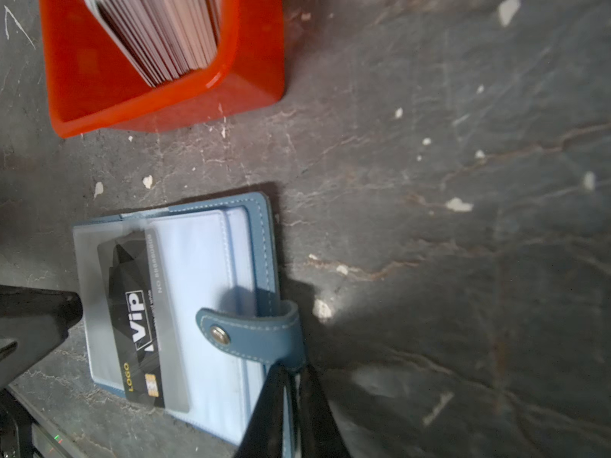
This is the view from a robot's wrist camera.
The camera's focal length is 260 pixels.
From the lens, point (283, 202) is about 10.1cm away.
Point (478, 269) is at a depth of 7.6cm.
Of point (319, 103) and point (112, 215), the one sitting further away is point (112, 215).
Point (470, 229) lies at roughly 7.6cm from the camera.
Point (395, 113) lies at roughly 8.2cm from the camera.
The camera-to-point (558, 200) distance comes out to 6.7cm.
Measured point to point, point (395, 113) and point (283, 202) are 4.8cm apart.
